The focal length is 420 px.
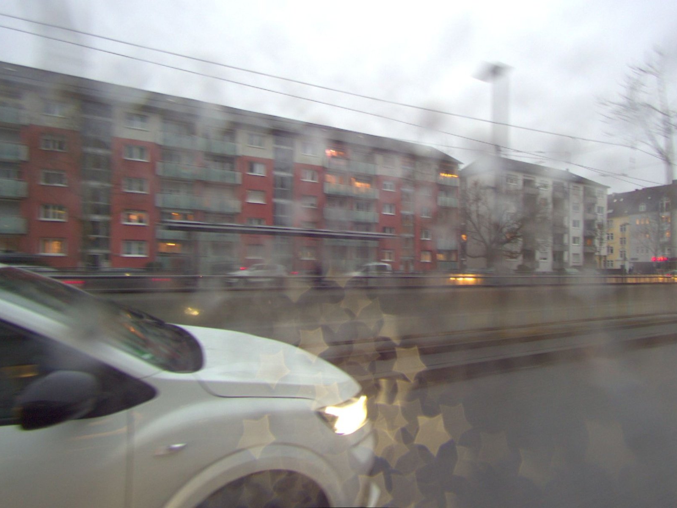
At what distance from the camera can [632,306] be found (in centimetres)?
860

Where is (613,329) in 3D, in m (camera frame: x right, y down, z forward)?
(5.32, 1.40, 7.86)

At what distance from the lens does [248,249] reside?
4094cm

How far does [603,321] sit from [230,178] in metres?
36.0

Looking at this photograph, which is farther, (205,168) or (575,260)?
(575,260)

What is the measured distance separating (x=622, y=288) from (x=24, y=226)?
1503 inches

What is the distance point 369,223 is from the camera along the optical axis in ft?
159

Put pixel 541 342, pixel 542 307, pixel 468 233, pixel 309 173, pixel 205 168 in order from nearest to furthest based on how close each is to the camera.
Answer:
1. pixel 541 342
2. pixel 542 307
3. pixel 205 168
4. pixel 309 173
5. pixel 468 233

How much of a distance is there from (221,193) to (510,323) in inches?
1472

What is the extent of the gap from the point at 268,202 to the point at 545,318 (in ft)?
120

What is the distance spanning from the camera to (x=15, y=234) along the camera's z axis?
33.5m

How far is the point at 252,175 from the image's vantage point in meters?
41.0

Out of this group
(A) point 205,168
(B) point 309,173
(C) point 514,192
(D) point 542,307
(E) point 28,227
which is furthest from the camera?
(C) point 514,192

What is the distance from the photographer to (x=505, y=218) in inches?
2306

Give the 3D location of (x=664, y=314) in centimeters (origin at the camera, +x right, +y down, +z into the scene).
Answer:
(764, 135, 950)

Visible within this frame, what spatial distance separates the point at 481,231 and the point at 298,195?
1210 inches

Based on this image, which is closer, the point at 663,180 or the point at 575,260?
the point at 663,180

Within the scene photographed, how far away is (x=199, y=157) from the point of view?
127 feet

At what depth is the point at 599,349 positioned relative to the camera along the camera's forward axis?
22.6ft

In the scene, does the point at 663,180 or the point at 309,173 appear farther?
the point at 309,173

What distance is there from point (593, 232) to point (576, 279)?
235 ft

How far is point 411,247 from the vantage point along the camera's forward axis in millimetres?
50868

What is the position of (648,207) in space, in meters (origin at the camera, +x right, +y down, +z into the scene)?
(25.19, -3.64, 33.02)
